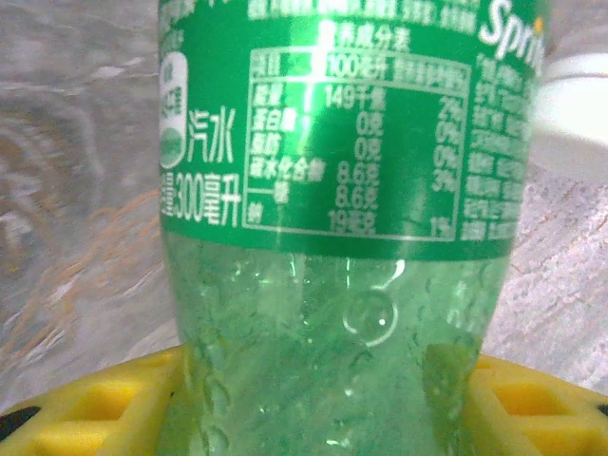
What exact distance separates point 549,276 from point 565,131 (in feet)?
0.22

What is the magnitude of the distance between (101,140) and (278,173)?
0.253ft

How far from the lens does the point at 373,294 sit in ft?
0.20

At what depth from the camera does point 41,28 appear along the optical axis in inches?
4.09

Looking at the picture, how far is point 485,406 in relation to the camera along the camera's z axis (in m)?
0.06

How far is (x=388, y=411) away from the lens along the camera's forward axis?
0.211ft

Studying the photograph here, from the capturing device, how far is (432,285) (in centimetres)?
6.3

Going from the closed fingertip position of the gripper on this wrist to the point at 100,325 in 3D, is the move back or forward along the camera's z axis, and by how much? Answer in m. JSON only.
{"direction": "forward", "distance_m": 0.021}

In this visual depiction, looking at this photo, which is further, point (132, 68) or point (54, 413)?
point (132, 68)

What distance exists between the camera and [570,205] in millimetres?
123

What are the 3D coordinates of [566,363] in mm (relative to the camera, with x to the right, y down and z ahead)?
(90, 47, 129)

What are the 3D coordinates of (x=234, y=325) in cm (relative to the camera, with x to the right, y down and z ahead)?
(-1.3, 1.7, 6.5)

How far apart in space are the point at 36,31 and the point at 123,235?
0.06 m

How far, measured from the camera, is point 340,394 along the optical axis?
0.06m

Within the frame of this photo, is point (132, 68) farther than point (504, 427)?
Yes

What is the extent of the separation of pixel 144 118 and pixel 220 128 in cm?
6.1

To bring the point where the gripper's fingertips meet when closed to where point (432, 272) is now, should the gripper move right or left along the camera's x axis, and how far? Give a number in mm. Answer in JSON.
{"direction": "right", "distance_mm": 20}

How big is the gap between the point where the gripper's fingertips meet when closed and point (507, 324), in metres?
0.07

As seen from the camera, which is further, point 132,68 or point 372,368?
point 132,68

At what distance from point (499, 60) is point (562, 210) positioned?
0.08m

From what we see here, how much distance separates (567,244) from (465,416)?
0.280ft

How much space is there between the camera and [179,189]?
0.221ft

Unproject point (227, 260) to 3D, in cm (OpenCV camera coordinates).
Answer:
(-1.4, 0.6, 6.4)

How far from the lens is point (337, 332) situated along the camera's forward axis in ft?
0.20

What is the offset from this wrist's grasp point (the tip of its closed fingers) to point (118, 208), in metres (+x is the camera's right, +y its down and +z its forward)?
(-0.058, -0.041, 0.018)
